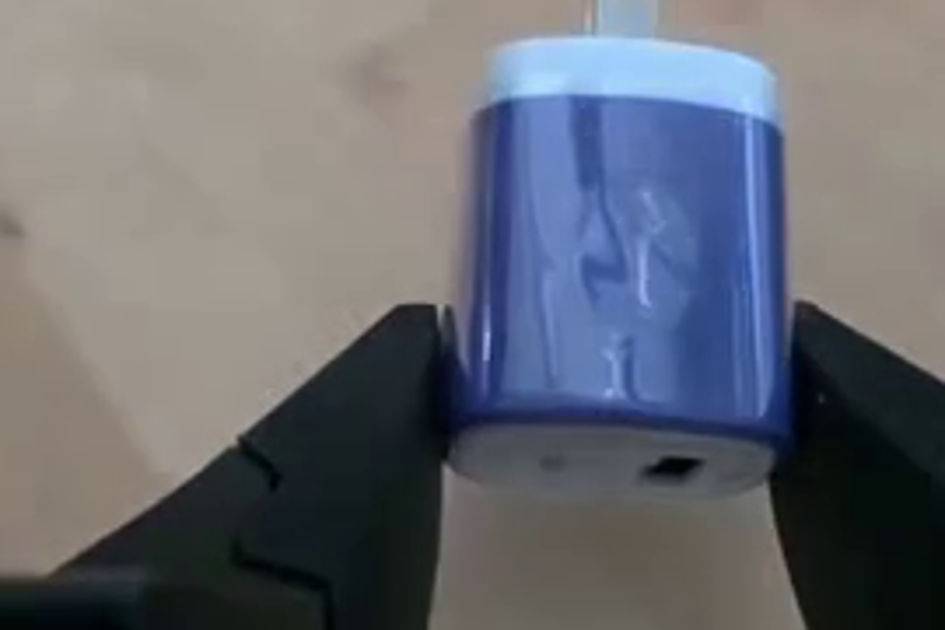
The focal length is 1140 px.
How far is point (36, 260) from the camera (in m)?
0.14
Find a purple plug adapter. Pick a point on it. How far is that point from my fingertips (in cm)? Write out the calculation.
Where the fingertips would meet: at (597, 350), depth ≈ 10.9 cm
Purple plug adapter: at (628, 274), depth ≈ 8.7 cm
Ahead = object depth - fingertip depth = 8.7 - 10.9 = -2.2 cm
Right of the fingertips ≈ 0.0 cm
Down from the fingertips ≈ -0.9 cm
Total distance = √(ahead² + right² + down²) = √((-2.2)² + 0.0² + (-0.9)²) = 2.4 cm
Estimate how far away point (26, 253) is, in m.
0.14
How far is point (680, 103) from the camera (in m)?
0.09
